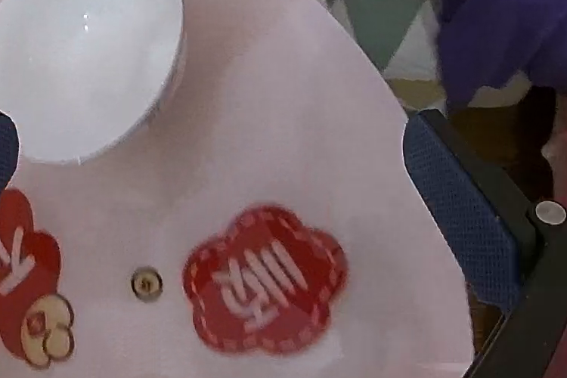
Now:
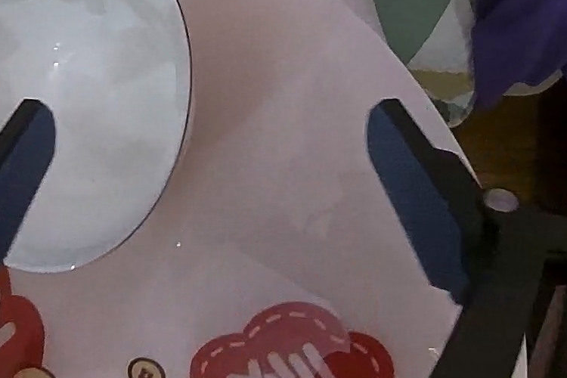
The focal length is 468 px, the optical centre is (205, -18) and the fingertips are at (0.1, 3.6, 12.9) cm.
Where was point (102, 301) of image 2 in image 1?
[112, 223]
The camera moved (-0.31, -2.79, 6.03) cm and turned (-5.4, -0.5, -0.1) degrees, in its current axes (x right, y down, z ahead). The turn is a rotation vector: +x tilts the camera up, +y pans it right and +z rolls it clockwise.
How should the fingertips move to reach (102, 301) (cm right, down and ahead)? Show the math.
In image 1: (112, 223)
Lens distortion: too large to triangulate
Estimated depth ≈ 14.5 cm
Right of the camera ≈ -3.9 cm
Down from the camera ≈ 12.2 cm
From the fingertips = (right, down, depth) - fingertips = (-3.9, 12.2, 14.5) - (0.1, 3.6, 12.9) = (-4.0, 8.6, 1.6) cm
Would the fingertips close on that exact spot? no
